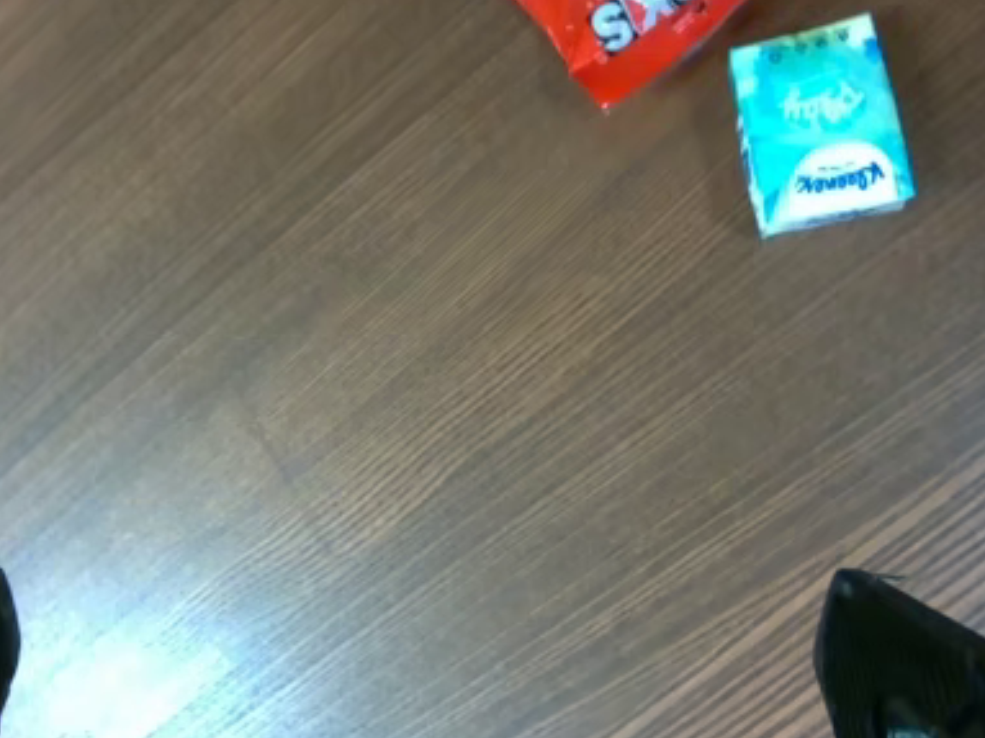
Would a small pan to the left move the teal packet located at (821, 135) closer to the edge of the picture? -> yes
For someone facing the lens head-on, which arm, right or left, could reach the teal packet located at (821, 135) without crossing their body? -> left
